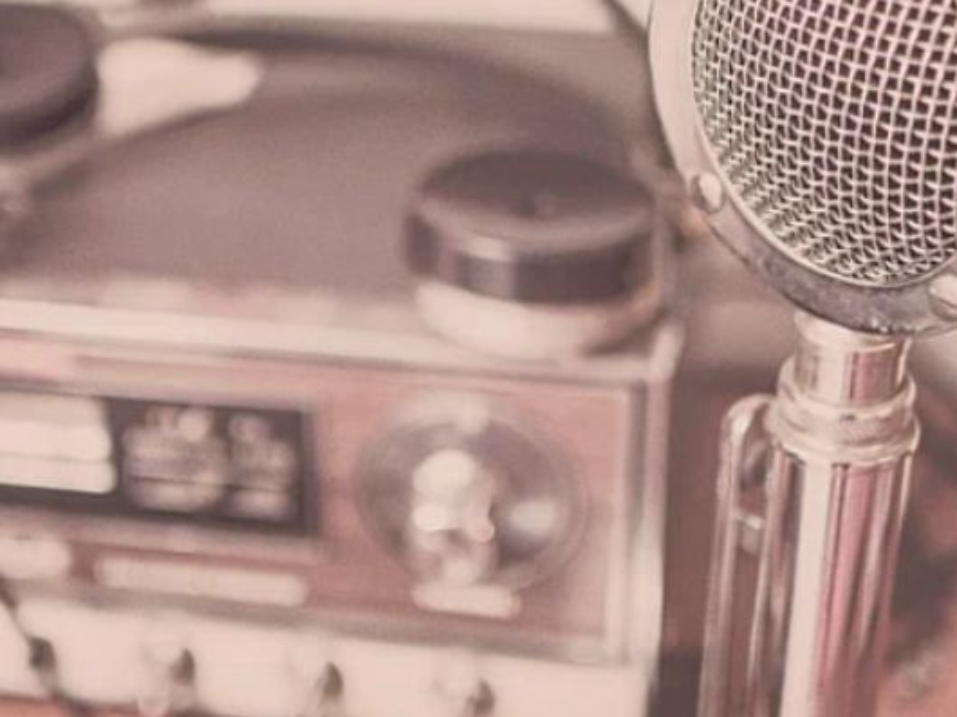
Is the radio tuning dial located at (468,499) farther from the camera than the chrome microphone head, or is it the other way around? radio tuning dial
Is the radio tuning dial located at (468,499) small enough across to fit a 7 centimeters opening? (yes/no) yes
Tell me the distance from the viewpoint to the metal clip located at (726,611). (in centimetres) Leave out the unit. 62.4
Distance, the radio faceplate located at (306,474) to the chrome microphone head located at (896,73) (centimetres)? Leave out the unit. 22.5
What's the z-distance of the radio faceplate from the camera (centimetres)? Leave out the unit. 71.3
